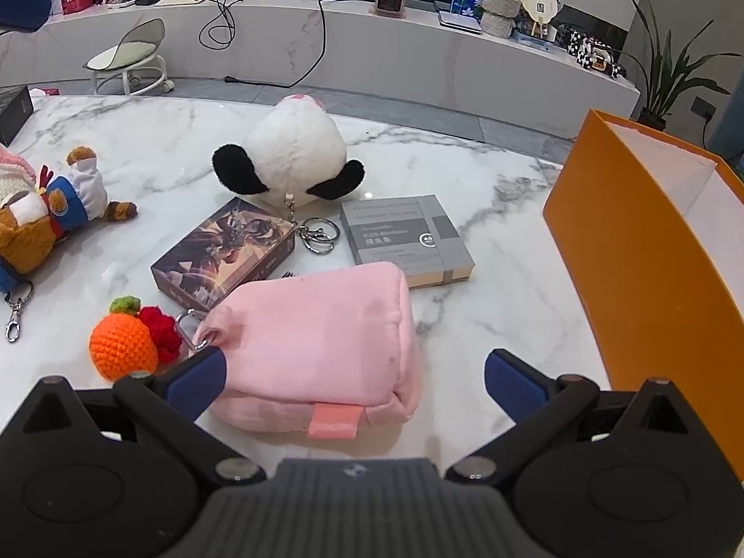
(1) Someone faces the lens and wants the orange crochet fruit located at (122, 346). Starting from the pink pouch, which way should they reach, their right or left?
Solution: Right.
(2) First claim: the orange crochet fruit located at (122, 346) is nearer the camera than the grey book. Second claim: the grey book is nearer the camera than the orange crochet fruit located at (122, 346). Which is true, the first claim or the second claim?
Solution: The first claim.
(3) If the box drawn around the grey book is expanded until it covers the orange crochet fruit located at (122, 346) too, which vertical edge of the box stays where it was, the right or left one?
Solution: Right.
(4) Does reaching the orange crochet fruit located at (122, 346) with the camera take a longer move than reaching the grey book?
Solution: No.
